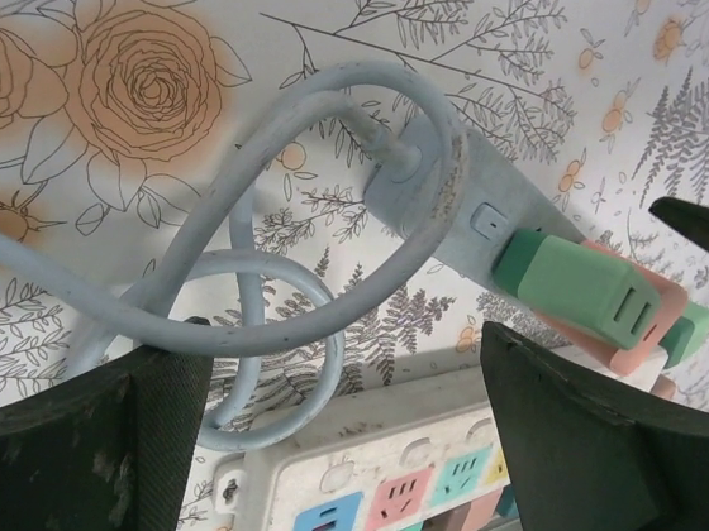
Operator: Which side of the frame should the arm head for if it wants to avoid the green plug located at (583,287): right or left?
A: right
B: left
Robot: B: left
Operator: Which edge should a side-to-side scan start from, right or left, if the power strip located at (394,455) is meant to come ahead of the green plug located at (583,287)?
A: right
B: left
Robot: B: left
Operator: If you subtract the horizontal image position of the power strip located at (394,455) from that of the socket located at (501,202), measured from the left edge, is the result positive?
A: yes
B: no
Robot: A: yes
